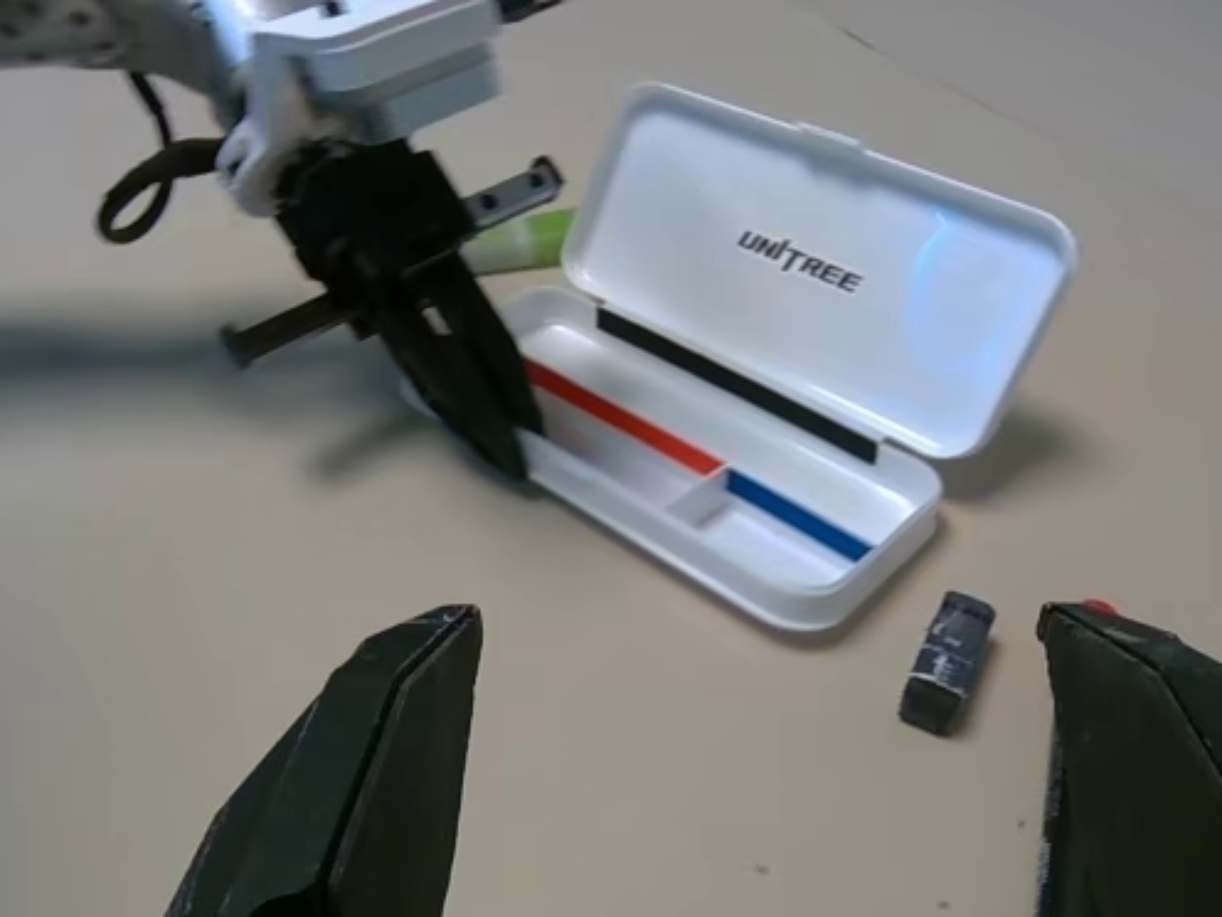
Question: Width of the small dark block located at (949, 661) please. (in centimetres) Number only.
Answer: 1.8

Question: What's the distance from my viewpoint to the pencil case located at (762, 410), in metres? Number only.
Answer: 0.364

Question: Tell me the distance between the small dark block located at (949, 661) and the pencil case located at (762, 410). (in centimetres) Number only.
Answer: 13.6

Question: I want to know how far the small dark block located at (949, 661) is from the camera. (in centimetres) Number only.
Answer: 26.9

